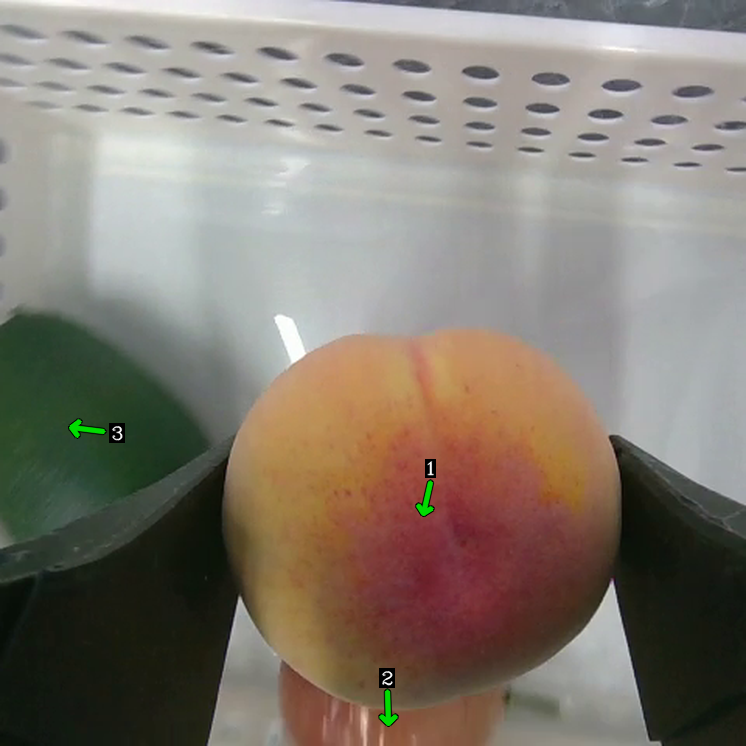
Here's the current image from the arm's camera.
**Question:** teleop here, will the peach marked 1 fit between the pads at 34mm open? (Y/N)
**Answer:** N

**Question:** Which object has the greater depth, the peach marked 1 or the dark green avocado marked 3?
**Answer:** dark green avocado

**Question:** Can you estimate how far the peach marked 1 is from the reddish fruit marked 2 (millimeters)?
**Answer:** 102

